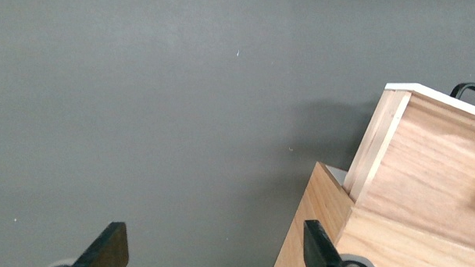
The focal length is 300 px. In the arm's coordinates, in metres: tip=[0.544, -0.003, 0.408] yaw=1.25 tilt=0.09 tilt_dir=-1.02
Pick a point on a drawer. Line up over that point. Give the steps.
Drawer: pixel (422, 170)
Spot straight below the gripper: (244, 124)
Gap right in the image ~ 0.277 m
Gap up in the image ~ -0.058 m
Image right, in the arm's axes = (cos(yaw), sin(yaw)) = (cos(1.25), sin(1.25)) = (0.315, 0.949)
Image up, in the arm's axes = (-sin(yaw), cos(yaw)) = (-0.949, 0.315)
Move = gap right * image right + gap up * image up = 0.277 * (0.315, 0.949) + (-0.058) * (-0.949, 0.315) = (0.142, 0.245) m
Goal = tip + move = (0.544, -0.003) + (0.142, 0.245) = (0.686, 0.242) m
Distance to move = sqrt(0.142**2 + 0.245**2) = 0.283 m
Lined up before moving (within 0.02 m)? 0.283 >= 0.02, so no
